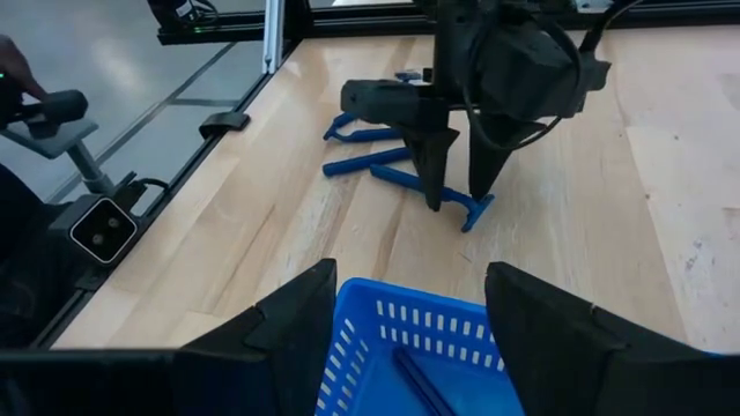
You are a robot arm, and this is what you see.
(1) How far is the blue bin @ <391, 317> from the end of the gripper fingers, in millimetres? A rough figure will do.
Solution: approximately 116 mm
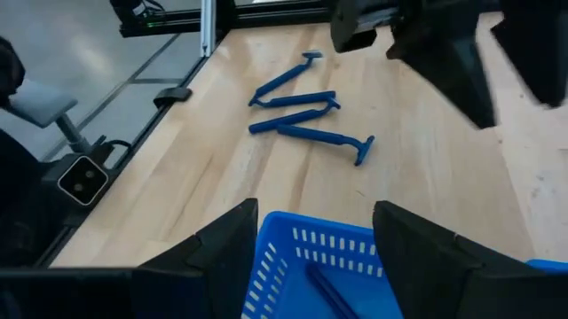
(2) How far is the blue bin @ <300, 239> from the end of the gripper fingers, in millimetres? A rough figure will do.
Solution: approximately 116 mm
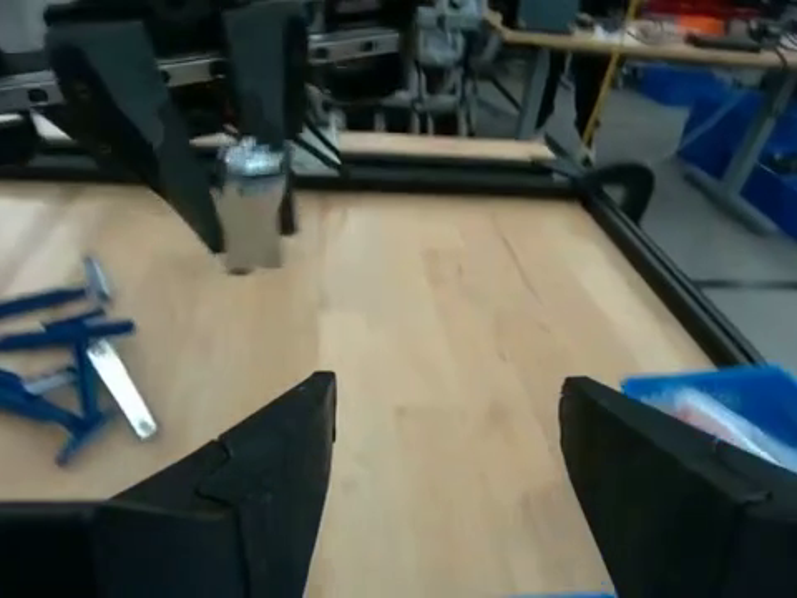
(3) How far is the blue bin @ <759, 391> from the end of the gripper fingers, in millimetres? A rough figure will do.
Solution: approximately 300 mm
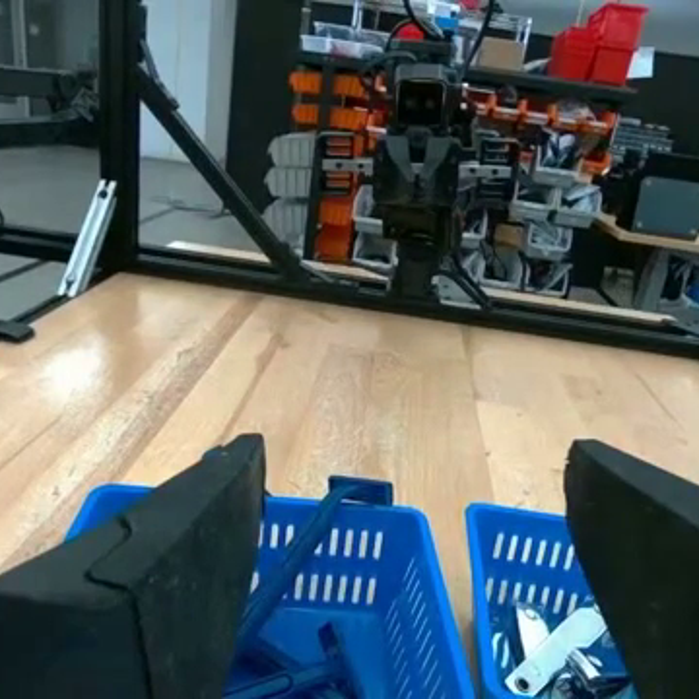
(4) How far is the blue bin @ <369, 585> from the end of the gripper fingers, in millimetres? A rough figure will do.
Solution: approximately 216 mm
